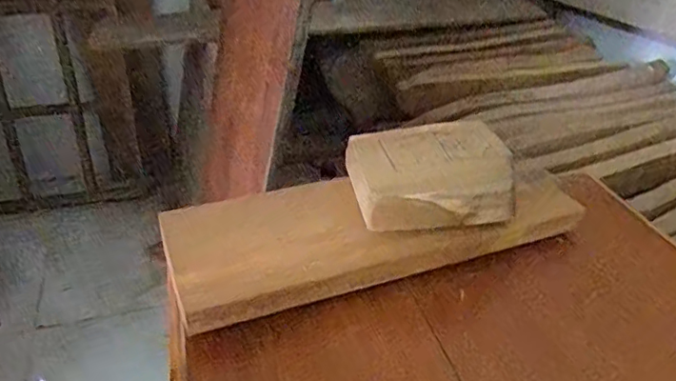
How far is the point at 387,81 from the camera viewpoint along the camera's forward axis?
121.3cm

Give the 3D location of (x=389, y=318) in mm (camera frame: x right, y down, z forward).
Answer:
(45, 110, 481)

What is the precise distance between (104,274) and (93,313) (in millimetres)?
62

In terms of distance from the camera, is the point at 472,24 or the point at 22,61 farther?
the point at 472,24

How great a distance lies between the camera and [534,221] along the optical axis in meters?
0.521

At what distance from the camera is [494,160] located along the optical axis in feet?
1.708

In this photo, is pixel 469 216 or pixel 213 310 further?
pixel 469 216

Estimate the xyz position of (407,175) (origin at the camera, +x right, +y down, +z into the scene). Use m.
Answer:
(0.062, -0.013, 0.494)

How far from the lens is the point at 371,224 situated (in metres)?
0.486

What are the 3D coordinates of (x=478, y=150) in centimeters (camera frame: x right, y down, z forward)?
(13.4, -3.8, 53.2)

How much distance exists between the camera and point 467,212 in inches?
19.21

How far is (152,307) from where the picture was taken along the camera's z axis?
58.1cm

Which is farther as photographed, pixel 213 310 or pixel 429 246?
pixel 429 246

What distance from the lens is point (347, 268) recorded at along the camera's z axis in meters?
0.476

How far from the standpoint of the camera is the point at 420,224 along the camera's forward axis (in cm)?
49.0

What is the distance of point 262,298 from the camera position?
446 millimetres

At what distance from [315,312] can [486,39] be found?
3.442ft

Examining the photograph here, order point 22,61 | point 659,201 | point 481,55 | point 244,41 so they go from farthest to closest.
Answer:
point 481,55 > point 659,201 > point 244,41 > point 22,61

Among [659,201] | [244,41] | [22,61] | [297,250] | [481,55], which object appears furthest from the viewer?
[481,55]

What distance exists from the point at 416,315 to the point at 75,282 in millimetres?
323

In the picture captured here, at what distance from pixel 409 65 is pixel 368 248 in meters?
0.801

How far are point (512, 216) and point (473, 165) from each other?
0.193 ft

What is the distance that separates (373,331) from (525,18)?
1.118 metres
